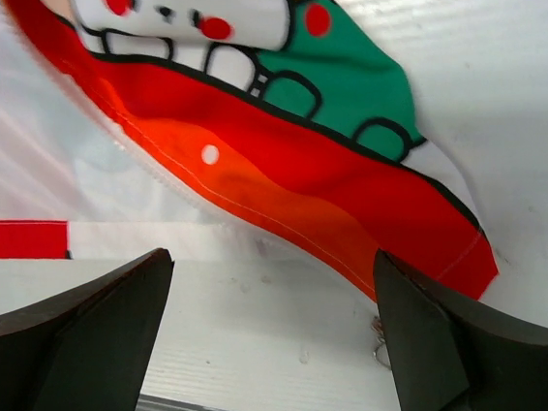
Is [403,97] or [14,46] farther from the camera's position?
[14,46]

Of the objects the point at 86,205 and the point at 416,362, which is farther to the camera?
the point at 86,205

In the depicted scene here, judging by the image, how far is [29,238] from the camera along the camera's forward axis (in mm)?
260

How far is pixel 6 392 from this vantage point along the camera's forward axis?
0.208ft

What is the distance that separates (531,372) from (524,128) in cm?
12.5

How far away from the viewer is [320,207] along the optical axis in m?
0.175

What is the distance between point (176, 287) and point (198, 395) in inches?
3.38

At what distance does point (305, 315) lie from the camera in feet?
0.686

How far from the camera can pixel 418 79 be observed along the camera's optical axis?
6.02 inches

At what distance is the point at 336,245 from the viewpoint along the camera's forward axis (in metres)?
0.182

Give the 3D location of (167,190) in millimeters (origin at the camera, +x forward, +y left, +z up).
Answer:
(211, 59, 8)

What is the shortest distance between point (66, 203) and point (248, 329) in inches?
5.35

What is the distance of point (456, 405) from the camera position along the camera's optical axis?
0.076m

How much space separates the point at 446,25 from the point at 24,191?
0.829 ft

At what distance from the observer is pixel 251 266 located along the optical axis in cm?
20.9

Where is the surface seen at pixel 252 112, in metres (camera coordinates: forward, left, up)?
(0.163, 0.009, 0.039)

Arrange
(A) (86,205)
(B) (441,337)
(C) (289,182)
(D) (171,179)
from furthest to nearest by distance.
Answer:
1. (A) (86,205)
2. (D) (171,179)
3. (C) (289,182)
4. (B) (441,337)

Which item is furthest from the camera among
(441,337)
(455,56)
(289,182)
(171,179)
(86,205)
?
(86,205)

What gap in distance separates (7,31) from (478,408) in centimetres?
26.3

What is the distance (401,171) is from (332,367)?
124mm

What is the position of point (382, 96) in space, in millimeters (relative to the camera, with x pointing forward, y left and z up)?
(150, -43, 43)

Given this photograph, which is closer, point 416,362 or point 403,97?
point 416,362

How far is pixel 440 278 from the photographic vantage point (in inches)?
6.63
